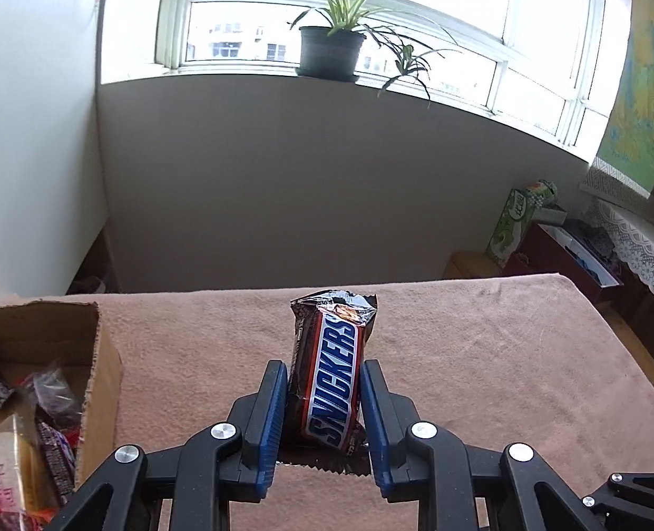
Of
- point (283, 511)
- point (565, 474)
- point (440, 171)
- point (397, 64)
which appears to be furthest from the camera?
point (440, 171)

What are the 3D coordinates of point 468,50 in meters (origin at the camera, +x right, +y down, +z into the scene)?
(0.719, -1.112, 1.280)

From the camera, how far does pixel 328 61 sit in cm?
58.7

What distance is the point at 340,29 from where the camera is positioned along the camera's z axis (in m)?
0.532

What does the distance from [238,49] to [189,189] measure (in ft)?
2.861

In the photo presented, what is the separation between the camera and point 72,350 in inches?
7.74

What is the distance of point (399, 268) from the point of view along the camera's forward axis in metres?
0.949

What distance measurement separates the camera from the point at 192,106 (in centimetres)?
56.2

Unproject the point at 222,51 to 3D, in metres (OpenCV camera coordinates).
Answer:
(-0.432, -0.908, 1.096)

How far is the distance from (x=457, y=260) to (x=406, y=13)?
114.3cm

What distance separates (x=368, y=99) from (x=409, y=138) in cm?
14.1

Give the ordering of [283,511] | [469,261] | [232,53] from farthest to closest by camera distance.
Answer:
[232,53], [469,261], [283,511]

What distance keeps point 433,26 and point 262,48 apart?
798mm

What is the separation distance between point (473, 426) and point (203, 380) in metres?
0.221

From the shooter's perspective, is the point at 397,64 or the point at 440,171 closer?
the point at 397,64

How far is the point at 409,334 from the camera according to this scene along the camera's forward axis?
30.2 centimetres

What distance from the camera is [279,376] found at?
0.107 m

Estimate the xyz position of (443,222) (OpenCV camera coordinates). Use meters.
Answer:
(0.336, -0.128, 0.888)

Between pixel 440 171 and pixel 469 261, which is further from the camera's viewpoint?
pixel 469 261

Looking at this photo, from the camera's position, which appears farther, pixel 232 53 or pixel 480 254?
pixel 232 53

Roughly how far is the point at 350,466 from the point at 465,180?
87.0cm

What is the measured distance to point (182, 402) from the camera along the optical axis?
20.6 centimetres

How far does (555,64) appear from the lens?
1.328 metres
